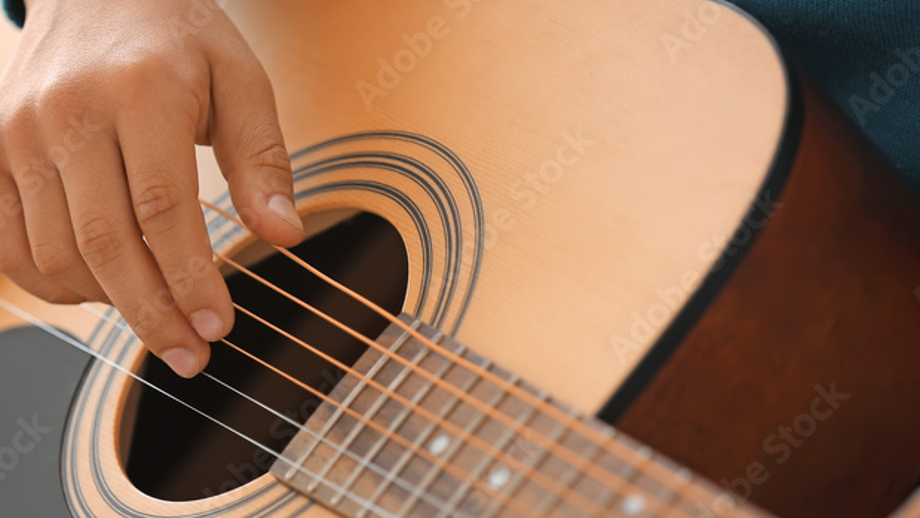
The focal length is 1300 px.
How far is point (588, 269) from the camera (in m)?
0.313
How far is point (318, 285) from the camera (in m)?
0.367
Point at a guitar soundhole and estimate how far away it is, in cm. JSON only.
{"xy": [276, 400], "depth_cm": 35.9}
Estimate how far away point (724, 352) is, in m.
0.293
